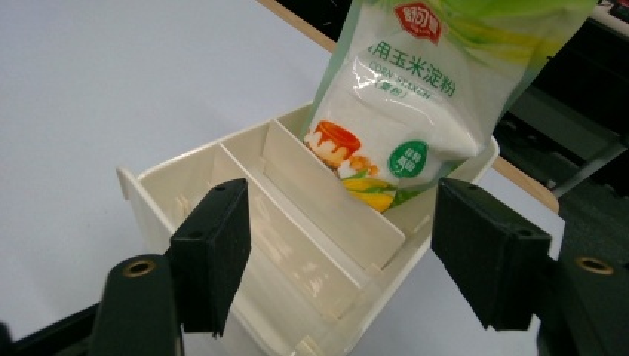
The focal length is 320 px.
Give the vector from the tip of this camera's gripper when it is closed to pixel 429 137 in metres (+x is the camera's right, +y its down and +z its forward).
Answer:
(0.058, -0.030, 0.073)

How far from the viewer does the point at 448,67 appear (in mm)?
180

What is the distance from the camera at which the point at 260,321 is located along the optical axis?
199 millimetres

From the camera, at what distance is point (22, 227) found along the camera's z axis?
0.645ft

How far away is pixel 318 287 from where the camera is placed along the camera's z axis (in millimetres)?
194

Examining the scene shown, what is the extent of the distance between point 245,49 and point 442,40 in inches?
11.26

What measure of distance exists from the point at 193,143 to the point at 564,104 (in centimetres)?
170.6

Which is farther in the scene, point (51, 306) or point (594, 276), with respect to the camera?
point (51, 306)

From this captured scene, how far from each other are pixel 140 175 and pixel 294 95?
0.726 feet

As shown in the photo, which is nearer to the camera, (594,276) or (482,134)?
(594,276)

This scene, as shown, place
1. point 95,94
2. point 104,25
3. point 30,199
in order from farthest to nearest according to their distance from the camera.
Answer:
point 104,25 → point 95,94 → point 30,199

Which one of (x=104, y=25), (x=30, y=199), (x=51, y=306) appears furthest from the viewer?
(x=104, y=25)

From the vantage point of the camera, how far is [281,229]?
0.192 metres

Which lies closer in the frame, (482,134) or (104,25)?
(482,134)

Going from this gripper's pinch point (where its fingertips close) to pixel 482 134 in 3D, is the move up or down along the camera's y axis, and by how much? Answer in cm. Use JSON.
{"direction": "up", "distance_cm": 3.1}

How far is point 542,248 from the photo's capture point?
6.6cm

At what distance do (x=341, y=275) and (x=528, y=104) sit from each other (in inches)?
64.82

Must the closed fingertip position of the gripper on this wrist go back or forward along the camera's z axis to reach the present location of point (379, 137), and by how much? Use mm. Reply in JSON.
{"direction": "forward", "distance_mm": 88}

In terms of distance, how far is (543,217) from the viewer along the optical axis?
359mm

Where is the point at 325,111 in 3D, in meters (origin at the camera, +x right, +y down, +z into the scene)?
(0.008, -0.046, 0.227)

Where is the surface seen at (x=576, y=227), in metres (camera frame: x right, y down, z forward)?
(1.233, 0.235, 1.503)

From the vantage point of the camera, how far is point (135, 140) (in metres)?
0.264

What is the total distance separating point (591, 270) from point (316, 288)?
0.153m

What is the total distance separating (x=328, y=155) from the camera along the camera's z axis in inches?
8.54

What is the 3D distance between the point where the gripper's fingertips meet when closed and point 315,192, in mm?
122

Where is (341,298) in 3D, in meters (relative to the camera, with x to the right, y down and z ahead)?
(0.016, 0.068, 0.181)

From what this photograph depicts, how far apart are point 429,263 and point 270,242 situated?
5.73 inches
